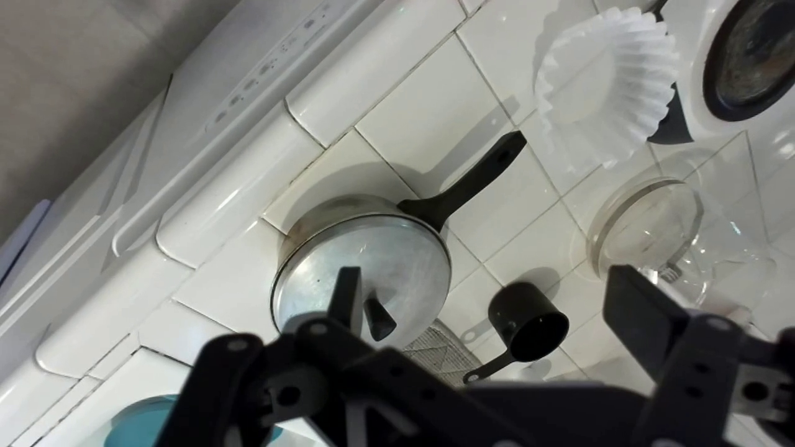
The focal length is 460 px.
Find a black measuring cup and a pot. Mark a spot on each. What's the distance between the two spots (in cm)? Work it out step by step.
Black measuring cup: pixel (528, 322), depth ≈ 53.1 cm
Pot: pixel (328, 216), depth ≈ 36.9 cm
Offset across the image ≈ 23.9 cm
Depth offset = 53.1 - 36.9 = 16.2 cm
Distance = √(offset across the image² + depth offset²) = √(23.9² + 16.2²) = 28.9 cm
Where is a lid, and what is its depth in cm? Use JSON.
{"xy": [398, 261], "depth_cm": 37.2}
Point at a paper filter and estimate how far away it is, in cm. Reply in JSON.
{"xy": [608, 81], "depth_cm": 43.3}
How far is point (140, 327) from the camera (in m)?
0.409
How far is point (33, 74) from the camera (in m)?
1.058
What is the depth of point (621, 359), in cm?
71.6
